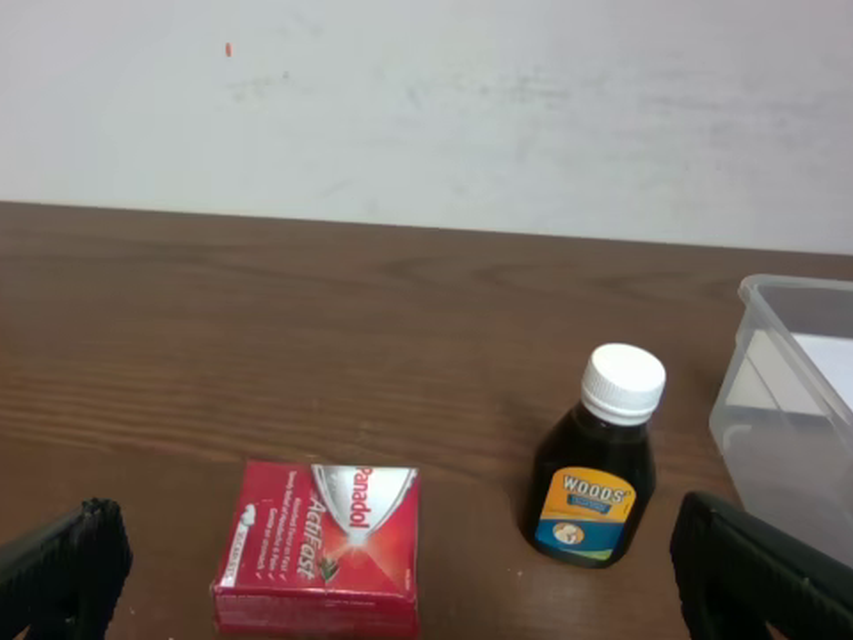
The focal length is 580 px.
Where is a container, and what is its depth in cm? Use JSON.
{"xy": [830, 418], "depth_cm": 23.7}
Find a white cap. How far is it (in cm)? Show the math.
Pixel: (624, 376)
Edge pixels: (609, 422), (635, 346)
Apparent size = √((635 - 609)² + (422 - 346)²) = 80 px
True size ≈ 3.4 cm
Distance = focal length · true size / apparent size = 580 · 3.4 / 80 = 24.6 cm
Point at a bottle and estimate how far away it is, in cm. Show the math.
Pixel: (592, 468)
Edge pixels: (551, 433), (655, 478)
Apparent size = √((655 - 551)² + (478 - 433)²) = 113 px
True size ≈ 4.8 cm
Distance = focal length · true size / apparent size = 580 · 4.8 / 113 = 24.6 cm
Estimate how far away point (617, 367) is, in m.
0.233
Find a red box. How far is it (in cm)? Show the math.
Pixel: (317, 576)
Edge pixels: (229, 547), (414, 551)
Apparent size = √((414 - 229)² + (551 - 547)²) = 185 px
True size ≈ 8.0 cm
Distance = focal length · true size / apparent size = 580 · 8.0 / 185 = 25.1 cm
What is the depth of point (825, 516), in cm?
24.7
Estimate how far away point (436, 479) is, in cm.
32.5
